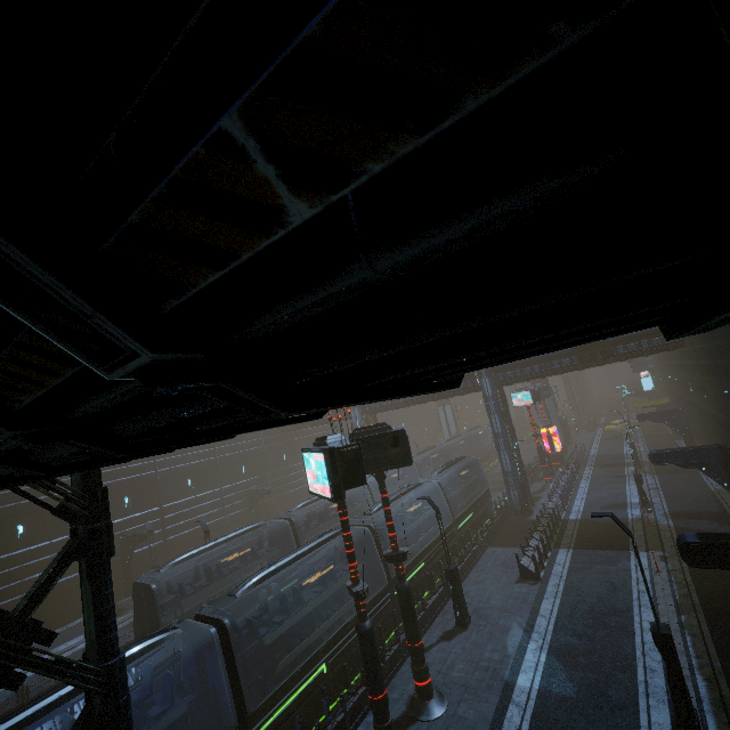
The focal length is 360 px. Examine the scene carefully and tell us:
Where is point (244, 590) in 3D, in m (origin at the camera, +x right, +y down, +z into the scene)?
(-4.23, 7.91, 12.82)

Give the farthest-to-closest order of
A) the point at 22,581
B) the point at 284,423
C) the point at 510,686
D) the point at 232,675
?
the point at 22,581, the point at 510,686, the point at 232,675, the point at 284,423

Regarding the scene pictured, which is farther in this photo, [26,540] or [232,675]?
[26,540]

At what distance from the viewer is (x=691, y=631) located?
523 inches

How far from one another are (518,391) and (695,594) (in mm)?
21833

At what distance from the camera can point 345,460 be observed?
10586mm

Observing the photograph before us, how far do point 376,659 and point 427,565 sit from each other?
1048cm

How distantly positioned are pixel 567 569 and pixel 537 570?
182 centimetres

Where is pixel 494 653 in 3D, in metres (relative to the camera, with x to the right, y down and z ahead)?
(5.07, 11.27, 14.29)

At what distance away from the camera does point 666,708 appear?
34.8 feet

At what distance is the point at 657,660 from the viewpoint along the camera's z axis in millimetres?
12336

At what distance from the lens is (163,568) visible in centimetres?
1694

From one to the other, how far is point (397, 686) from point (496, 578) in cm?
860

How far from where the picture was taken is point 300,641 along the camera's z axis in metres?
13.9

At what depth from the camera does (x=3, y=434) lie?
5.36 ft

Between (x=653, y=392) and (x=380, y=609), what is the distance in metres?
61.0

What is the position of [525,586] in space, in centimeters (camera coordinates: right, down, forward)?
(811, 1123, 1847)

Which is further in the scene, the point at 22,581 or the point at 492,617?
the point at 22,581

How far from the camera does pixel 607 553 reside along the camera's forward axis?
2003 centimetres

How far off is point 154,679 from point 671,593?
22425 millimetres

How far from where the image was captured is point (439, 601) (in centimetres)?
1802

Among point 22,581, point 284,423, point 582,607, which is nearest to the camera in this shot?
point 284,423

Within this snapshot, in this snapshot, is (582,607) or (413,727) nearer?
(413,727)
